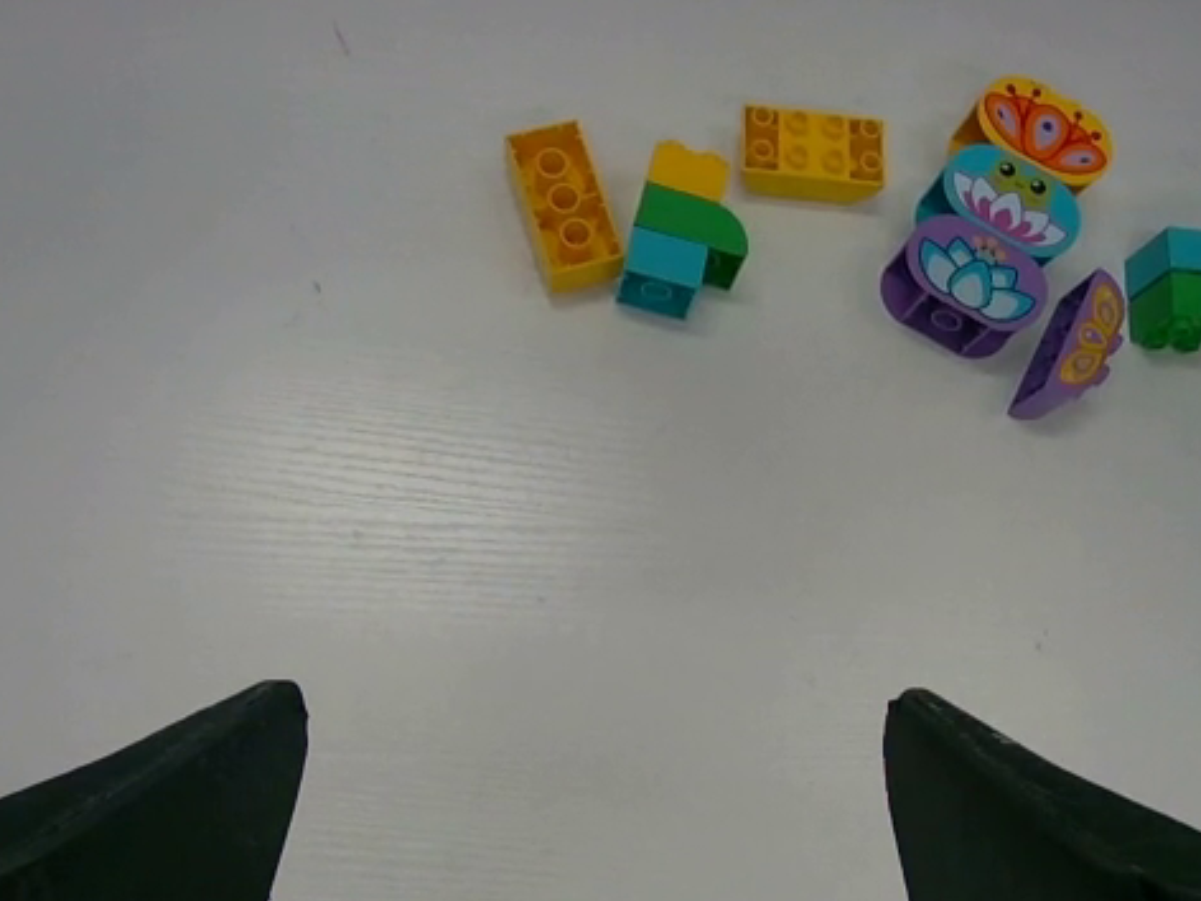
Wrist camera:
Input: I'd like to know the width of the purple brick at [1082, 337]. (in millimetres)
Output: It's about 29 millimetres across.
Input: how long is the purple brick at [1082, 337]
(in millimetres)
Output: Around 61 millimetres long.
Input: What distance is the green brick at [1184, 309] from the camera at? (in millimetres)
Output: That's 416 millimetres.
